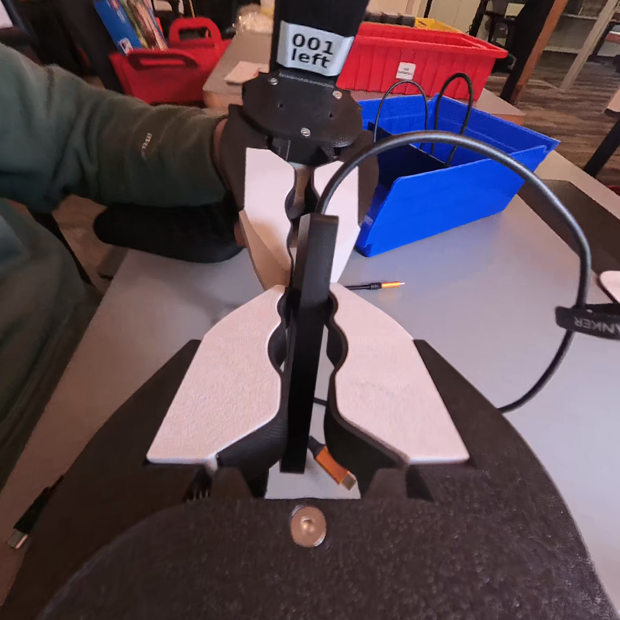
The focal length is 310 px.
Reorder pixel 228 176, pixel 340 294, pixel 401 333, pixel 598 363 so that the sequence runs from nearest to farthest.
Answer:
pixel 401 333, pixel 340 294, pixel 228 176, pixel 598 363

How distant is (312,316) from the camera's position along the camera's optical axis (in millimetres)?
117

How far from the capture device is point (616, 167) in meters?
2.720

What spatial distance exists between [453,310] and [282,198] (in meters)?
0.234

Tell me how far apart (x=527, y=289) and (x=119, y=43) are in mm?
1231

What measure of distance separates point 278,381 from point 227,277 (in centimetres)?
26.2

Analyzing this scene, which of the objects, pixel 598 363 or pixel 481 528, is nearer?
pixel 481 528

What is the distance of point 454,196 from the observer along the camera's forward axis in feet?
1.179

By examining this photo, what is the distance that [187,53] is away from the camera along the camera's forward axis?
821mm

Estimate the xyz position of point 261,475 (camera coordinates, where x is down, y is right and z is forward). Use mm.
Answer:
(108, -32, 203)

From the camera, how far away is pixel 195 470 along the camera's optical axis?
61 mm

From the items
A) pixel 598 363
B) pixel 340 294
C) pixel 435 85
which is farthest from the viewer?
pixel 435 85

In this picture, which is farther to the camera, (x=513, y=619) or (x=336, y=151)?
(x=336, y=151)

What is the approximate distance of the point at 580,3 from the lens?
13.976 feet

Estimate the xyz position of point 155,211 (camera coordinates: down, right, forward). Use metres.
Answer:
(-0.113, -0.176, 0.352)

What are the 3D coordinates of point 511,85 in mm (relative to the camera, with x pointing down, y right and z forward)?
(-1980, 1772, 2740)

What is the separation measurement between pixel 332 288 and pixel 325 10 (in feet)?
0.458

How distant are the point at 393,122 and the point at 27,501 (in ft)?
1.928

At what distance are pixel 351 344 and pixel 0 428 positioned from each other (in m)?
0.264

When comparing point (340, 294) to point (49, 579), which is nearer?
point (49, 579)

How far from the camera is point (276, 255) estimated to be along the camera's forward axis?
0.151 m

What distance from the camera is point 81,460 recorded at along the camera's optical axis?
6.3 cm

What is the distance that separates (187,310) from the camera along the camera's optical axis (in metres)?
0.291
